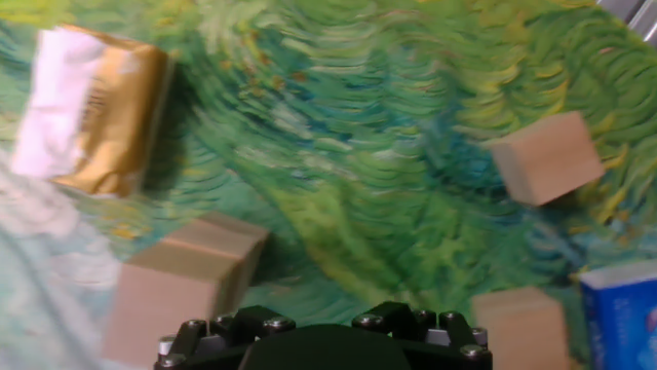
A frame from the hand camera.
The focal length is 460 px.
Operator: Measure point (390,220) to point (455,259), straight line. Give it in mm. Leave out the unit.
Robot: 73
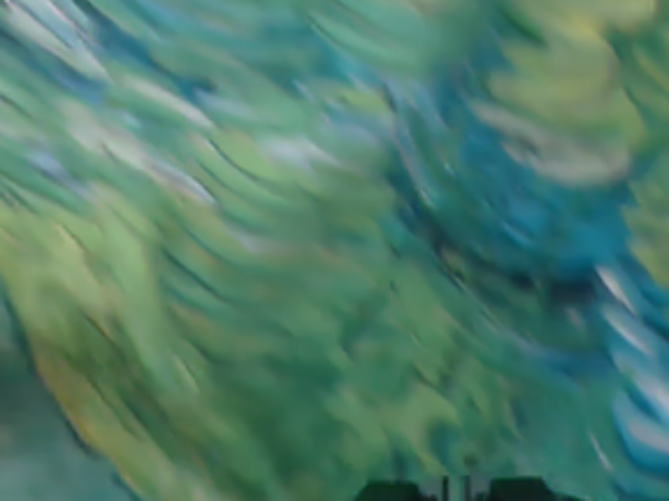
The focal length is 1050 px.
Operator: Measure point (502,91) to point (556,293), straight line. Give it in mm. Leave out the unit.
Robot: 73
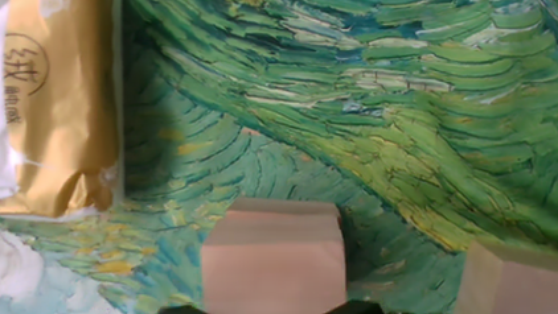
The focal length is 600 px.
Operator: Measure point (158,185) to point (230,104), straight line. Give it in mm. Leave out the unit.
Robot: 66
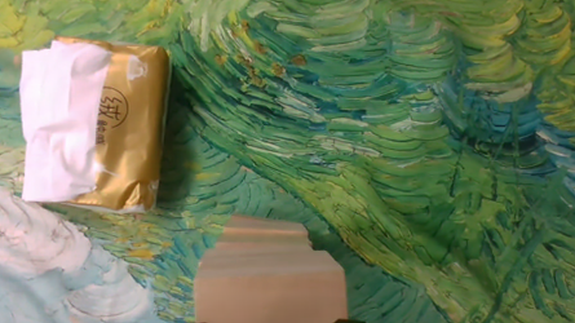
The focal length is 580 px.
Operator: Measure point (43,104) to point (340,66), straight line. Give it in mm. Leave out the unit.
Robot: 256
